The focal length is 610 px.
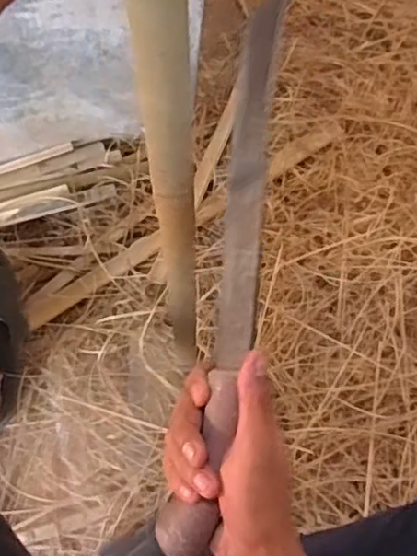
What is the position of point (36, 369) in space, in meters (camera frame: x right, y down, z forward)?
(-0.273, 0.145, 0.955)

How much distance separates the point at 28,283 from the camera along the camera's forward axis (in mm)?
990

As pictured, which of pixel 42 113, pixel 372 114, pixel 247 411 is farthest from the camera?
pixel 372 114

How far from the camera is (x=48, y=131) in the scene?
1031mm

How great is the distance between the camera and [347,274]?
92.4 cm

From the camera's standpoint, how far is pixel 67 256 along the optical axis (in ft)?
3.333

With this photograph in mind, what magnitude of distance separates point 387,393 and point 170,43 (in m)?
0.702

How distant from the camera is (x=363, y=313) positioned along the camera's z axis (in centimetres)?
91.3

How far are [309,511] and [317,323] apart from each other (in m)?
0.267

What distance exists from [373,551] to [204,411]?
0.409 meters

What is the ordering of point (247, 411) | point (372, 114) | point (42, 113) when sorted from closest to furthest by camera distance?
point (247, 411) → point (42, 113) → point (372, 114)

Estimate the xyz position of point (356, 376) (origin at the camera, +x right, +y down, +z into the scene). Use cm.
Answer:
(21.5, 14.3, 90.1)

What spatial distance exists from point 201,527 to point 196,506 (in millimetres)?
13

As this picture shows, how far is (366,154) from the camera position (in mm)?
1030

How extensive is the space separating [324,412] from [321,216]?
30.9 centimetres

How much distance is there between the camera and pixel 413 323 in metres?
0.922

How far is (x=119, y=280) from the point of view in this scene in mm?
985

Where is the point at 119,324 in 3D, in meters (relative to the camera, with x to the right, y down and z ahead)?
(-0.141, 0.074, 0.958)

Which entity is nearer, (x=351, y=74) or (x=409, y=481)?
(x=409, y=481)

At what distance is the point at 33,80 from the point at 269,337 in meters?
0.526

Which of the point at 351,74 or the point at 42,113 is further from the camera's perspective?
the point at 351,74

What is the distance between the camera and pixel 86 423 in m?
0.933
